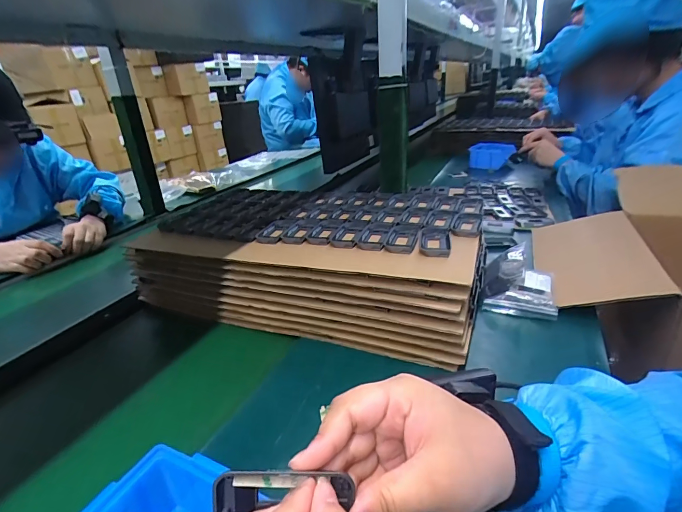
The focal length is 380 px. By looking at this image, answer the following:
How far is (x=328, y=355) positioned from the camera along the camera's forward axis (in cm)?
46.8

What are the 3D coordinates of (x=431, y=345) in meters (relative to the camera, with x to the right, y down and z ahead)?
(0.103, 0.101, 0.427)

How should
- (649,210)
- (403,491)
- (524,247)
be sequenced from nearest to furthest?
1. (403,491)
2. (524,247)
3. (649,210)

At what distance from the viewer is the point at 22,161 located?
0.98 metres

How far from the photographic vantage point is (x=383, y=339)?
45.0cm

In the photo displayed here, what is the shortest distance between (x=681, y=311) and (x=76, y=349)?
0.79 metres

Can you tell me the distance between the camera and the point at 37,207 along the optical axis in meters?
1.02

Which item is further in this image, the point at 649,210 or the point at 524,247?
the point at 649,210

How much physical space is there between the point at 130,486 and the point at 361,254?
0.32m

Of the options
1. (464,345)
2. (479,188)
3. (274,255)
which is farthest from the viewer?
(479,188)

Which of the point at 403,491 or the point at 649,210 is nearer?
the point at 403,491

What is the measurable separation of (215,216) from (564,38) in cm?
140.3

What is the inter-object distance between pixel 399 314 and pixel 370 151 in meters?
1.14

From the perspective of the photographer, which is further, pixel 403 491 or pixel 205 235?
pixel 205 235

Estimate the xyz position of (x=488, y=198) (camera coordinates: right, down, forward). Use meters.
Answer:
(0.361, -0.141, 0.921)

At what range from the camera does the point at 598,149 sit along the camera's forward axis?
1.04 m

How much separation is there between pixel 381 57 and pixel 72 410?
734 mm

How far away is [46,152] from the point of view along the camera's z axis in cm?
101.8

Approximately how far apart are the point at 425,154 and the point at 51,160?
119.5cm

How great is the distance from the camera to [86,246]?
0.84 metres

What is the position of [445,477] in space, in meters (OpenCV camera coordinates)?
(0.056, 0.119, 0.203)

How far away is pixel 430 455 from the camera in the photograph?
209 millimetres

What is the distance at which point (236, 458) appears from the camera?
33.5 centimetres
